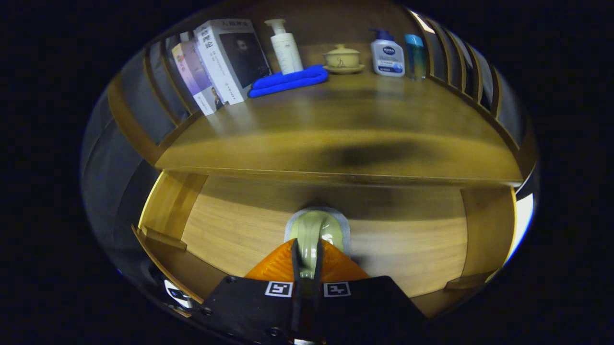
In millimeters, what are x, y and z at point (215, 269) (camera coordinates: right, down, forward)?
(-152, 165, 174)

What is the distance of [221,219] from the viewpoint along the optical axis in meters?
0.236

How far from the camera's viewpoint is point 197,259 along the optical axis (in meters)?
0.183

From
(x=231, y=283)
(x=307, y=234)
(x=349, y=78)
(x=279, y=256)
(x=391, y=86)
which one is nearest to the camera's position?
(x=231, y=283)

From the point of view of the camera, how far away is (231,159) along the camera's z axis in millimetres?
119

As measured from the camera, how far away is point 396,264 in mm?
146

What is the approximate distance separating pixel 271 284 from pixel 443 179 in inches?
4.70

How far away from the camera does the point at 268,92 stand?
21.5cm

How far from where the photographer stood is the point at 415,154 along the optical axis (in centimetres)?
8.5

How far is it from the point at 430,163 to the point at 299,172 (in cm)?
8.4

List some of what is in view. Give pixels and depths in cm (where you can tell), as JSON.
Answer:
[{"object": "white pump bottle", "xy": [286, 48]}, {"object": "countertop stand leaning books", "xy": [225, 62]}, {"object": "pale green ceramic cup", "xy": [327, 229]}, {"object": "wooden countertop", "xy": [345, 143], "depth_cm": 10.2}, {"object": "teal bottle", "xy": [415, 55]}, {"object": "folded blue cloth", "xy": [288, 80], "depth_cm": 20.4}]

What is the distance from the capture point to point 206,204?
262 mm

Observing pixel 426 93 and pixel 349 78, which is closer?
pixel 426 93

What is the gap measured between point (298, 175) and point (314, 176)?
0.010m

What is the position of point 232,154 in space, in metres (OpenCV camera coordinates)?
(-0.068, -0.024, 0.124)

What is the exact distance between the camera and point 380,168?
84mm

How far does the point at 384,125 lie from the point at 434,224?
176 mm

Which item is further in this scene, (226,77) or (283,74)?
(283,74)
